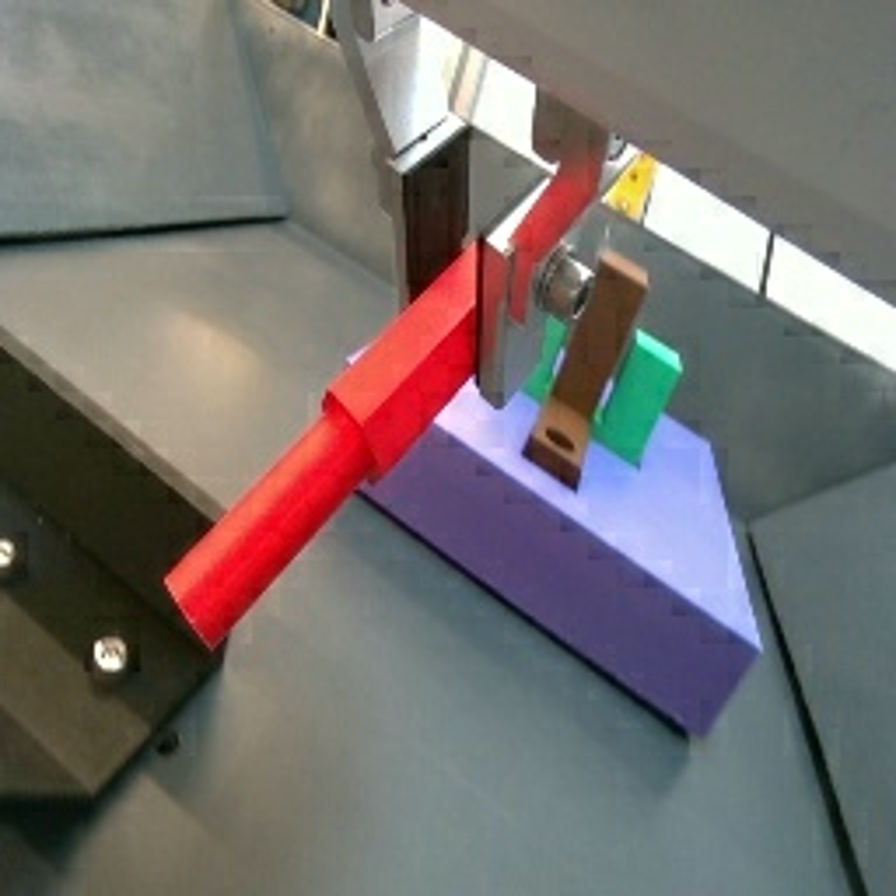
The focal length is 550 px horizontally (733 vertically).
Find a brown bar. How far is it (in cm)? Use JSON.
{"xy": [561, 435], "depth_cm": 31.2}
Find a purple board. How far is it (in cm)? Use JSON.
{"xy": [635, 572], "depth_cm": 26.4}
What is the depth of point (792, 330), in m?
0.485
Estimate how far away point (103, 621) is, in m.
0.188
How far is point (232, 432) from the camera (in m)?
0.304
